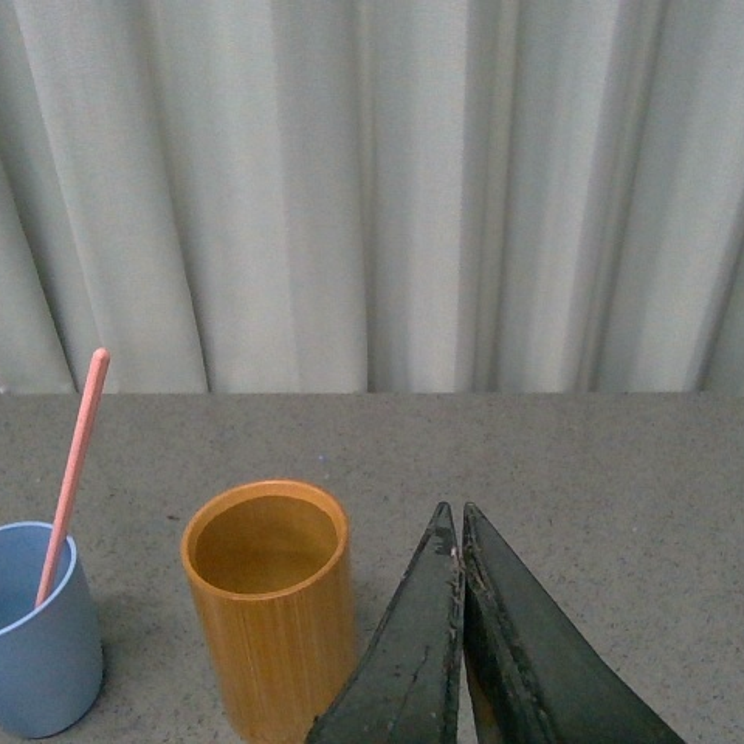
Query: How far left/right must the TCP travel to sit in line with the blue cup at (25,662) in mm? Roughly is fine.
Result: Left by 190 mm.
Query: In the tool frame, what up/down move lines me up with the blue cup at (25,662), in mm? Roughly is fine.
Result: Down by 205 mm.
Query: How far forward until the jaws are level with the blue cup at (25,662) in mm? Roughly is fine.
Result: ~116 mm.
